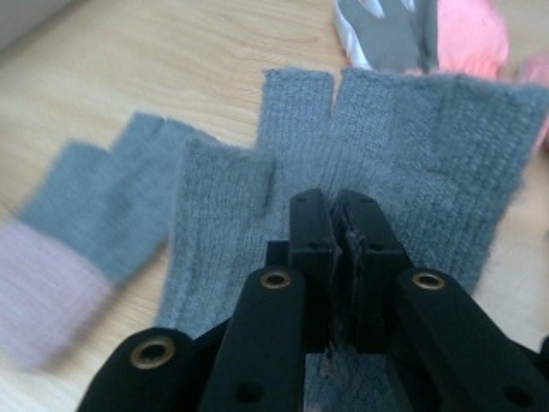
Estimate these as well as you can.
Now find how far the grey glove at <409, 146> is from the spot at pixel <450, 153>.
roughly 0.6 inches
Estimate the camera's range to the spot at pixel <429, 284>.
roughly 2.8 inches
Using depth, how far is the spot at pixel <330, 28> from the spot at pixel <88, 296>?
roughly 10.5 inches
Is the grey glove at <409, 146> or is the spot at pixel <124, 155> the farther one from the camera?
the spot at pixel <124, 155>
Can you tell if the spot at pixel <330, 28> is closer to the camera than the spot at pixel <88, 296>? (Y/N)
N
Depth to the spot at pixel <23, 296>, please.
roughly 7.5 inches
